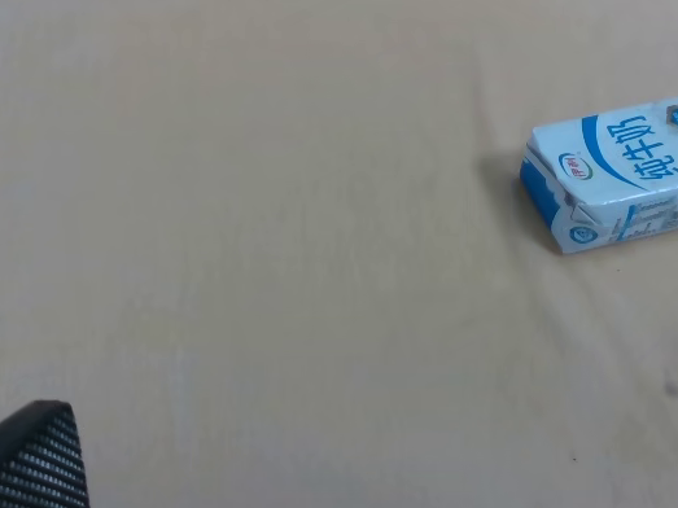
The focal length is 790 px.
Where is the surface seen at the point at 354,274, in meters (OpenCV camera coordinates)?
(0.009, 0.011, 0.433)

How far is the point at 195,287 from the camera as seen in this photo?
430mm

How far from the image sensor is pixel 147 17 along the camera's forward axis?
0.56 m

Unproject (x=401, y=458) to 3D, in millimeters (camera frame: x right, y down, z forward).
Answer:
(29, 97, 373)

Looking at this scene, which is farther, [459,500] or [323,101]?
[323,101]

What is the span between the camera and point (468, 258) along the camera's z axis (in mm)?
438

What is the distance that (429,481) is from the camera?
0.37 metres

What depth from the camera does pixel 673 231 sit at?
44.7 cm

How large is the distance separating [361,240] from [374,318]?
0.05 metres

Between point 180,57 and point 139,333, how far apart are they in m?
0.21

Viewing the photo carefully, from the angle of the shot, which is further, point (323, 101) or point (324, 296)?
point (323, 101)

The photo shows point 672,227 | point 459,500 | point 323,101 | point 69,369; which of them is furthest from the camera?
point 323,101

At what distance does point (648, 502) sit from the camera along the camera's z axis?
359 millimetres

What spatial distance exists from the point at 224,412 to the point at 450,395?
11.1 cm

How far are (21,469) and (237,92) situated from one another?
43.0 cm

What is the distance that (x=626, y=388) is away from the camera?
15.44 inches

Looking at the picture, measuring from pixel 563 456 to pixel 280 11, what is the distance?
0.36 m

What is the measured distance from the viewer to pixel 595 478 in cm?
36.6

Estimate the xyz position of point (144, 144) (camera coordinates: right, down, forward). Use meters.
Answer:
(-0.118, -0.067, 0.490)

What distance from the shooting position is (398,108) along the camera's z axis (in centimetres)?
50.7

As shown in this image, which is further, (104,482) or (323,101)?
(323,101)

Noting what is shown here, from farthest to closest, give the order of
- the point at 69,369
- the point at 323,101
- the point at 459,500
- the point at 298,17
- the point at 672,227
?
the point at 298,17
the point at 323,101
the point at 672,227
the point at 69,369
the point at 459,500

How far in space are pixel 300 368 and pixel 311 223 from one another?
3.65 inches
